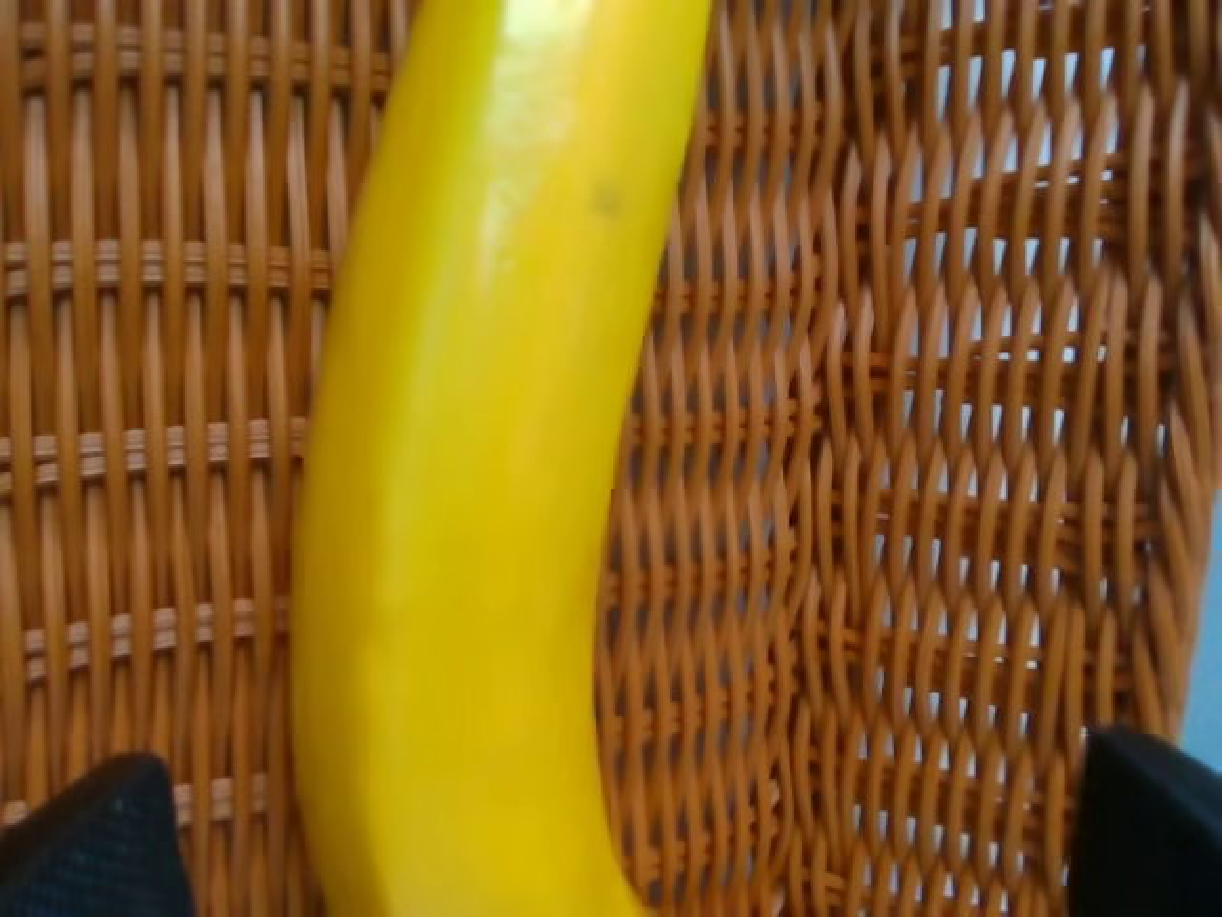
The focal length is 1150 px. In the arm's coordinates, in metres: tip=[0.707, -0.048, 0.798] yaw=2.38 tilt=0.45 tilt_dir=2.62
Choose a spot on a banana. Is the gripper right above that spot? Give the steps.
Banana: pixel (466, 497)
Going straight down, the gripper lands at: (558, 663)
Gap right in the image ≈ -0.011 m
Gap up in the image ≈ 0.023 m
Image right, in the arm's axes = (cos(yaw), sin(yaw)) = (cos(2.38), sin(2.38)) = (-0.724, 0.690)
Image up, in the arm's axes = (-sin(yaw), cos(yaw)) = (-0.690, -0.724)
Move = gap right × image right + gap up × image up = -0.011 × (-0.724, 0.690) + 0.023 × (-0.690, -0.724) = (-0.008, -0.024) m
New position = tip + move = (0.707, -0.048) + (-0.008, -0.024) = (0.699, -0.072) m
Distance to move = √((-0.008)² + (-0.024)²) = 0.025 m
Lined up (within 0.02 m)? 0.025 ≥ 0.02, so no
